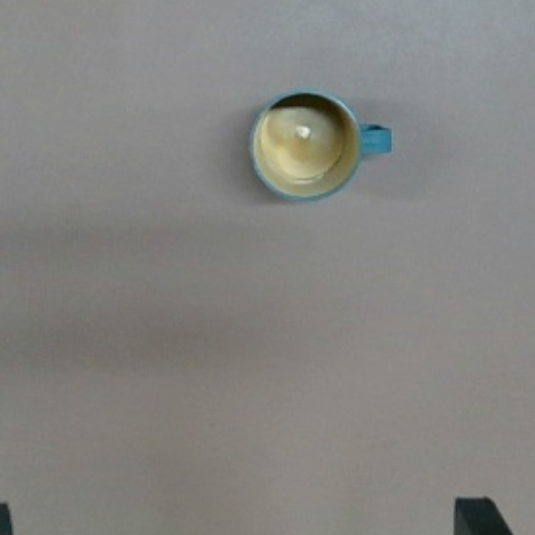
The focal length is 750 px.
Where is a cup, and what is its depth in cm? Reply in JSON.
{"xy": [307, 140], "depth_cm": 63.1}
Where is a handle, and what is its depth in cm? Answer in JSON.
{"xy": [377, 136], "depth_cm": 61.4}
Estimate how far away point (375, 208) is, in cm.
64.8
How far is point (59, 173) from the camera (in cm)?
64.5
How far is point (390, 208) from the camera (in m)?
0.647
